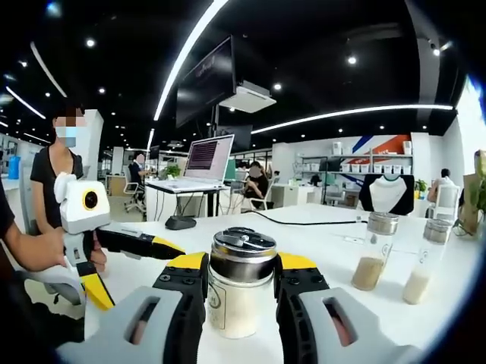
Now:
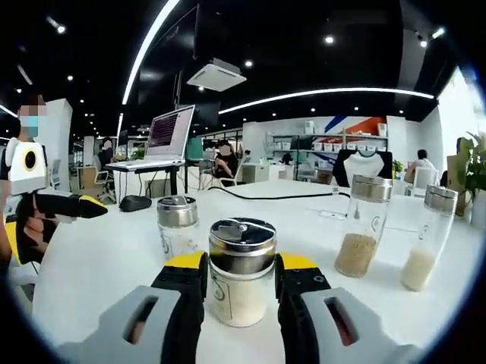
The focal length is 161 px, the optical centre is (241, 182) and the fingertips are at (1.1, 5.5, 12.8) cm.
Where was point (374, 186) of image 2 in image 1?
[384, 224]
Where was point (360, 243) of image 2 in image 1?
[371, 265]
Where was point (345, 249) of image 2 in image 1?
[360, 269]
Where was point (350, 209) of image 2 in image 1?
[367, 237]
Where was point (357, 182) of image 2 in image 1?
[372, 220]
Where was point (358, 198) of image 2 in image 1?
[372, 231]
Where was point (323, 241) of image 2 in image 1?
[343, 262]
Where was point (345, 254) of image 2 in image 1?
[360, 273]
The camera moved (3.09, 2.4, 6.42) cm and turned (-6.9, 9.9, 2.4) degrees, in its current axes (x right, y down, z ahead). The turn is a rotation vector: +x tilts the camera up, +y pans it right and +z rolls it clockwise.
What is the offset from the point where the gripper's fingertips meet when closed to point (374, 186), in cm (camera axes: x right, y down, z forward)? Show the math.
Match in image 1: (384, 224)
Lens distortion: too large to triangulate
Depth ~ 12.5 cm
Right of the camera ~ 13.8 cm
Down from the camera ~ 0.4 cm
Offset = (right, down, depth) - fingertips = (13.8, 0.4, 12.5) - (1.1, 5.5, 12.8) = (12.7, -5.1, -0.3) cm
Would closing now pinch that exact spot? no
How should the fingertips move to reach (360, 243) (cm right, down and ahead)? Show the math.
Match in image 1: (371, 265)
Lens distortion: too large to triangulate
Depth ~ 13.4 cm
Right of the camera ~ 13.3 cm
Down from the camera ~ 7.0 cm
Offset = (right, down, depth) - fingertips = (13.3, 7.0, 13.4) - (1.1, 5.5, 12.8) = (12.2, 1.5, 0.6) cm
Would closing now pinch that exact spot? no
